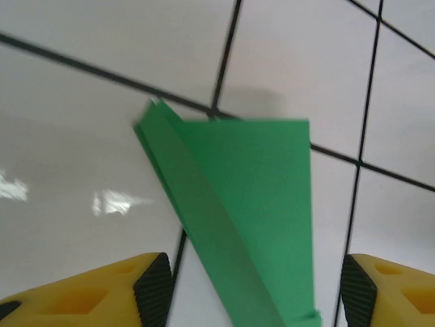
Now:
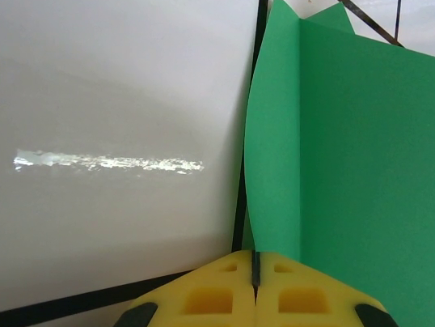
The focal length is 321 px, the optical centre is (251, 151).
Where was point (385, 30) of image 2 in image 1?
out of view
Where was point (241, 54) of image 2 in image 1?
[342, 222]
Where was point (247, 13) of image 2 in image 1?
[346, 202]
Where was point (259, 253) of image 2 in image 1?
on the gripper
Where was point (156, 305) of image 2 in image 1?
on the gripper
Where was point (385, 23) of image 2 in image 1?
out of view
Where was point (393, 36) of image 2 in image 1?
out of view
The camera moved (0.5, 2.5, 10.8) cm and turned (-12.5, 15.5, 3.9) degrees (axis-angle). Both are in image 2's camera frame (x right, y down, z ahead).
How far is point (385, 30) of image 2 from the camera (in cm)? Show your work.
Match in image 1: out of view, so can't triangulate
Estimated depth: about 15.7 cm
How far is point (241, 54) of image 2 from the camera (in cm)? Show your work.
Match in image 1: (342, 222)
Lens distortion: small
With the camera's turn undone = (342, 222) rotated by (12.5, -15.5, -3.9) degrees = (254, 146)
Disparity in y = 146 - 54 = 92 px
Pixels from centre = 146 - 151 = -5 px
Depth = (focal length * move down - pixels from centre * move ahead) / disparity = (321 * 2.5 - (-5) * 10.8) / 92 = (802.5 - (-54)) / 92 = 856.5 / 92 = 9.3 cm
